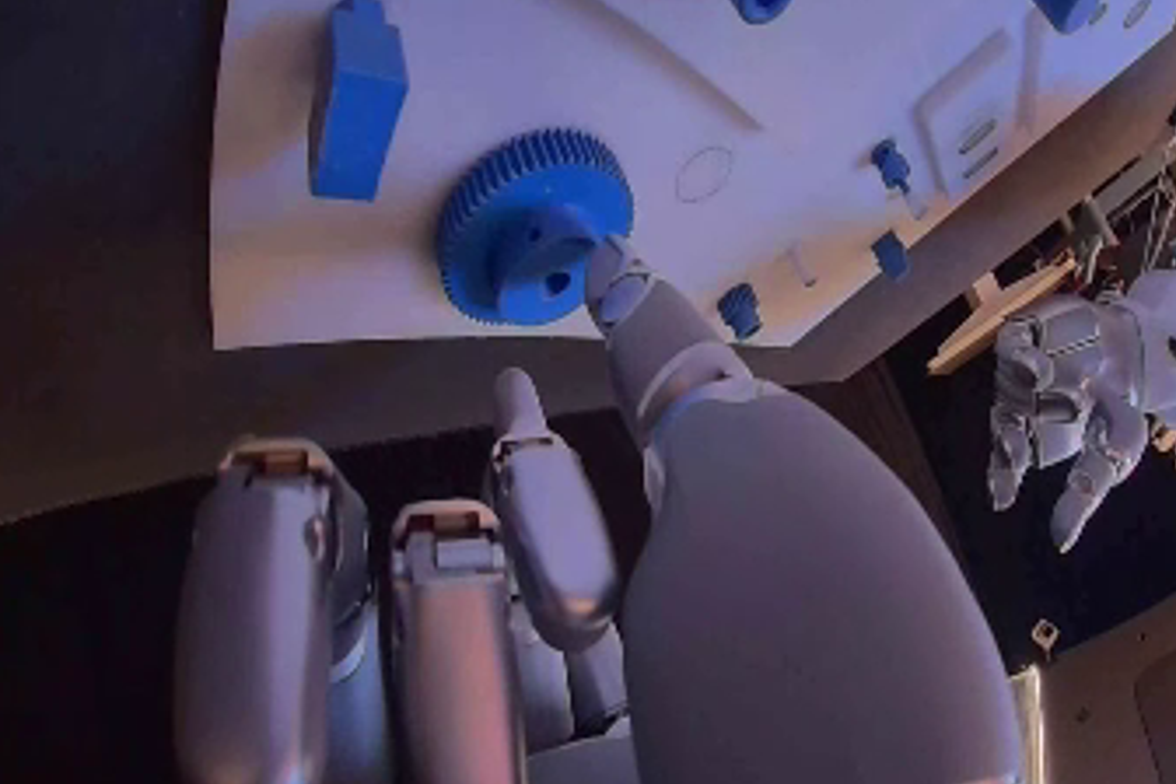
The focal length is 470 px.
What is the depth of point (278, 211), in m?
0.085
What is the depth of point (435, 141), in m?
0.094
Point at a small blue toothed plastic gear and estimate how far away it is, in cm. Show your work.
Pixel: (533, 225)
Opposite edges: (466, 316), (590, 138)
Apparent span = sqrt((590 - 466)^2 + (316 - 138)^2) = 217 px
Physical span ≈ 5.3 cm
Depth = focal length * physical span / apparent span = 470 * 5.3 / 217 = 11.5 cm
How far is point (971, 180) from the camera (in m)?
0.230
